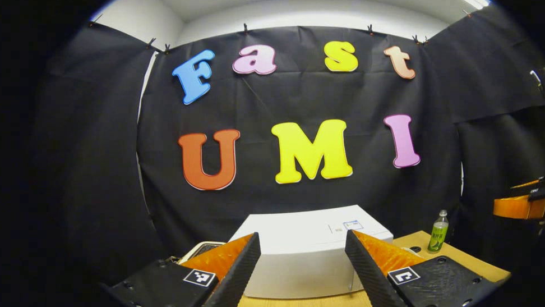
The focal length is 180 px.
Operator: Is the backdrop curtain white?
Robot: No, it's black.
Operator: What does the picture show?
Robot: A wide-angle view past two gripper fingers shows a white box and a small bottle on a wooden surface, with colorful letters on a black curtain behind.
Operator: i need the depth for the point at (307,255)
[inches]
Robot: 12.7
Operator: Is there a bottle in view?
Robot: Yes, a small greenish bottle stands on the right.
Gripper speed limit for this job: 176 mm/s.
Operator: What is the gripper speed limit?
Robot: The gripper speed limit is 176 mm/s.
